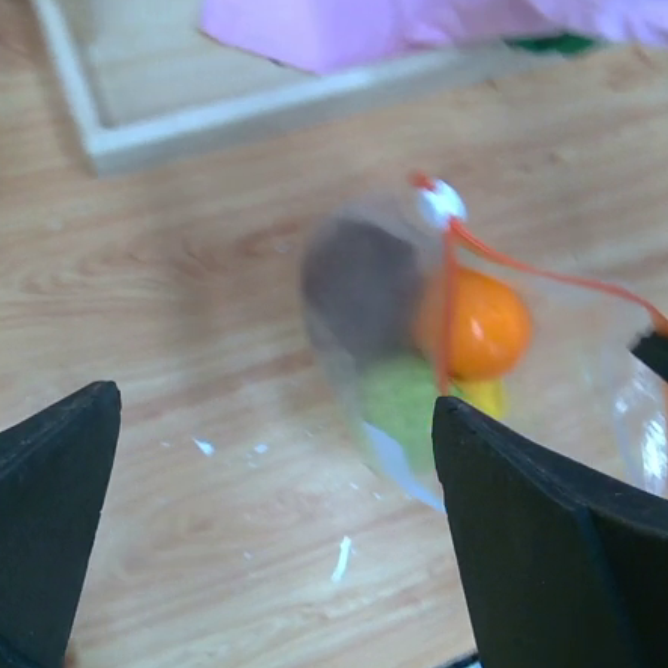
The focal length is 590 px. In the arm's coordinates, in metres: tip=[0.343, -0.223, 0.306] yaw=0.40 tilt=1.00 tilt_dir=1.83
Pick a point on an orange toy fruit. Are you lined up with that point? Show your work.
Orange toy fruit: at (489, 340)
Going straight down, the gripper lands at: (193, 397)
Gap right in the picture ~ 0.162 m
Gap up in the picture ~ 0.037 m
Picture right, in the arm's axes = (cos(yaw), sin(yaw)) = (cos(0.40), sin(0.40)) = (0.921, 0.389)
Picture up, in the arm's axes = (-sin(yaw), cos(yaw)) = (-0.389, 0.921)
Move = gap right * picture right + gap up * picture up = 0.162 * (0.921, 0.389) + 0.037 * (-0.389, 0.921) = (0.135, 0.097) m
Target = tip + move = (0.343, -0.223) + (0.135, 0.097) = (0.478, -0.126) m
Length of the move = sqrt(0.135**2 + 0.097**2) = 0.166 m
Lined up (within 0.02 m)? 0.166 >= 0.02, so no
